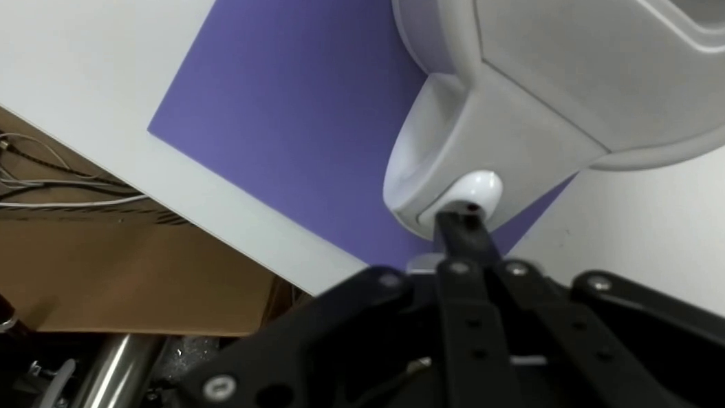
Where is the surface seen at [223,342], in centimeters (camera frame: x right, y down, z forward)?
(-23.4, 23.3, 86.0)

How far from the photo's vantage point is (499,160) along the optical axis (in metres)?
0.168

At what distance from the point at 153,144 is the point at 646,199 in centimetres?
34.3

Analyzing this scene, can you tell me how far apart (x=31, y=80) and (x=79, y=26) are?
0.050m

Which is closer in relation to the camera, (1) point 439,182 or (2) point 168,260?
(1) point 439,182

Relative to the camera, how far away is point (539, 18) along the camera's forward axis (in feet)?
0.457

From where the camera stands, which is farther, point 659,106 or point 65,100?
point 65,100

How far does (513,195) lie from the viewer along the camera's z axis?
0.577 feet

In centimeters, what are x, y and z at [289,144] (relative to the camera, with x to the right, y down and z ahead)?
(-4.9, -4.0, 34.0)

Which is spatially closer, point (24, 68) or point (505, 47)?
point (505, 47)

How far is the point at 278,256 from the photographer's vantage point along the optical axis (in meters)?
0.370

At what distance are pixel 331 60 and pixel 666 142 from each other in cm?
21.3

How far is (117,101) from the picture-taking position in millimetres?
330

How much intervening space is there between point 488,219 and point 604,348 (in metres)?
0.097

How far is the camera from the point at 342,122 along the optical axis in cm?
33.4

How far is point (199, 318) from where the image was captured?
2.307ft

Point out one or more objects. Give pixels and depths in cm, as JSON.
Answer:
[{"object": "glossy white switch", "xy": [478, 188], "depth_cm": 17.1}]

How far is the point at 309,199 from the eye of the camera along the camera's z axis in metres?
0.354
